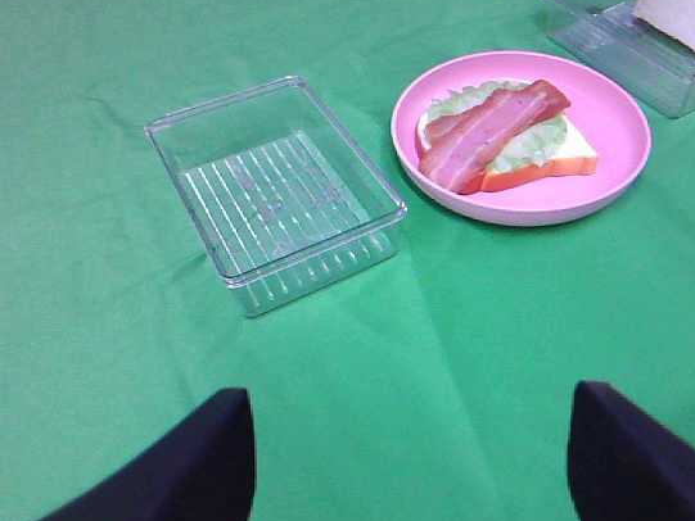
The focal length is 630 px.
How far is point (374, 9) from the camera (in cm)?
70.8
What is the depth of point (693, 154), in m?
0.542
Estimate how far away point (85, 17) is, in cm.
70.2
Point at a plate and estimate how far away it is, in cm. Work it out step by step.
Pixel: (604, 111)
Edges: (392, 137), (650, 137)
Size in pixels = 650 - 392 = 258 px
True size ~ 20.8 cm
Distance from the camera = focal length * true size / size in pixels = 630 * 20.8 / 258 = 50.8 cm
